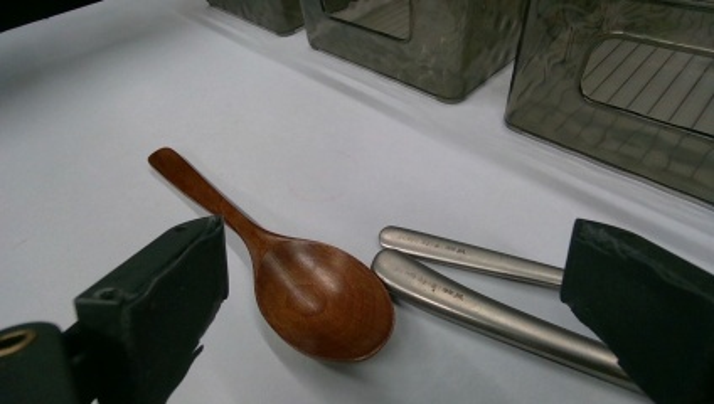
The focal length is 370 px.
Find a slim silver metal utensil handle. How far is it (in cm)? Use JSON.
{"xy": [418, 283], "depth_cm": 14.4}
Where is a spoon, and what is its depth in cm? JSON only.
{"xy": [324, 300], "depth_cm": 12.6}
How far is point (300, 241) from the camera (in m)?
0.152
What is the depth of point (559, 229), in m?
0.158
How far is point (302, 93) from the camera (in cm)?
25.7
